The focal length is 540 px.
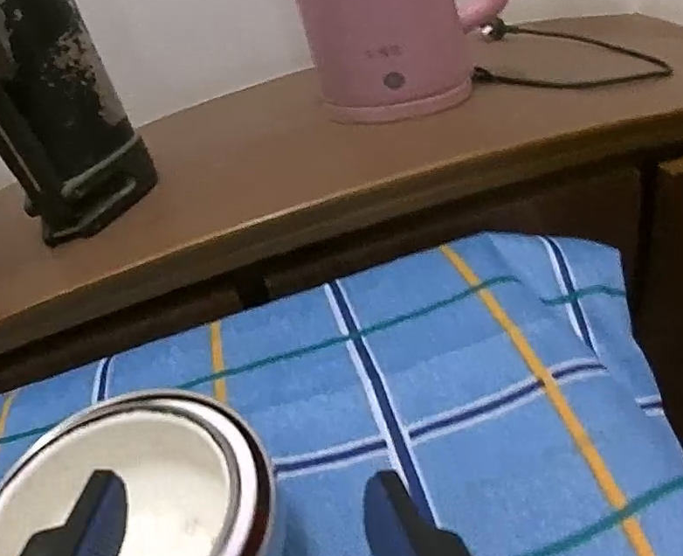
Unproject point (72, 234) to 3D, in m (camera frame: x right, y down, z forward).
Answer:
(-0.218, -0.040, 0.399)

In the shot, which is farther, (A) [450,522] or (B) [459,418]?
(B) [459,418]

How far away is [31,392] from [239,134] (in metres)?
0.31

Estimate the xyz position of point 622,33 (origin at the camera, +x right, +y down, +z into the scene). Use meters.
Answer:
(0.391, -0.334, 0.598)

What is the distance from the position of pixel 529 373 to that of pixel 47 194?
362mm

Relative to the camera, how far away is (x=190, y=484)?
19.6 centimetres

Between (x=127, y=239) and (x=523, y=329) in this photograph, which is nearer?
(x=523, y=329)

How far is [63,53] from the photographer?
0.35 m

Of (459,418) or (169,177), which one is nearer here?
(459,418)

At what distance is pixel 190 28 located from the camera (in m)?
0.62

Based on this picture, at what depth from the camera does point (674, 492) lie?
0.18m

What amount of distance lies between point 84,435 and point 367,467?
0.12 m

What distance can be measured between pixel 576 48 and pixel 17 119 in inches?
22.50

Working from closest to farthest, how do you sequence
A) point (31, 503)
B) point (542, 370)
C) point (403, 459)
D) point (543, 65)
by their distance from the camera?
point (31, 503), point (403, 459), point (542, 370), point (543, 65)

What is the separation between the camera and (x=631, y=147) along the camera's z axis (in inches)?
14.86

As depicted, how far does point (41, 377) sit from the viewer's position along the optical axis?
35.6 centimetres

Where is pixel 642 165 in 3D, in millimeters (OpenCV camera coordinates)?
(257, -100, 394)

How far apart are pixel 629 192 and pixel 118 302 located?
0.41 meters

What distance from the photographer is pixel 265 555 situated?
0.14 meters

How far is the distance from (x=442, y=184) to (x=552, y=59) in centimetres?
28.5

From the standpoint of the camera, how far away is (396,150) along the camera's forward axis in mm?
390

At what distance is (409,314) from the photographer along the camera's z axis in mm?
307

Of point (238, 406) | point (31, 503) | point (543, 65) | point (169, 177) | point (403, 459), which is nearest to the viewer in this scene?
point (31, 503)
